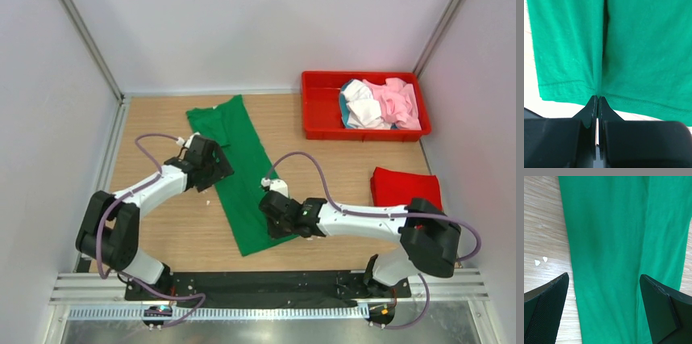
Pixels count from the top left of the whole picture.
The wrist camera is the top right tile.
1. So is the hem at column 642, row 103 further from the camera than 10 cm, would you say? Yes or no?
Yes
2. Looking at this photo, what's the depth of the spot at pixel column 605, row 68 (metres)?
0.172 m
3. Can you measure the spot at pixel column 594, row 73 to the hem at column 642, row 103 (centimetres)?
7.4 cm
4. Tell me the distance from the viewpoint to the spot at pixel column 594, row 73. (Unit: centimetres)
17.4 cm
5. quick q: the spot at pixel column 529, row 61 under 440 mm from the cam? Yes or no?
Yes
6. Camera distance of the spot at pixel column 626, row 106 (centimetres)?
18.7 cm
